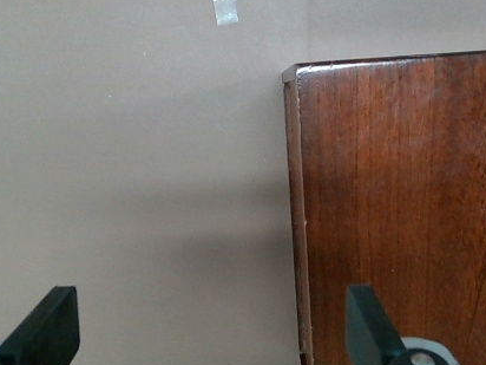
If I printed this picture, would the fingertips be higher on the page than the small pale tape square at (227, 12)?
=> No.
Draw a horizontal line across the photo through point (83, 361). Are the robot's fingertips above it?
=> Yes.
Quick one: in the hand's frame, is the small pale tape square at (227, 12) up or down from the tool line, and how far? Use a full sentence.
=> The up/down offset of the small pale tape square at (227, 12) from the tool axis, in the gripper's frame, is 6.5 inches up.
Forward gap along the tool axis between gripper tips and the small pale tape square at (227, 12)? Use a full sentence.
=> Measured along the approach axis, the fingertips are short of the small pale tape square at (227, 12) by 14.6 inches.
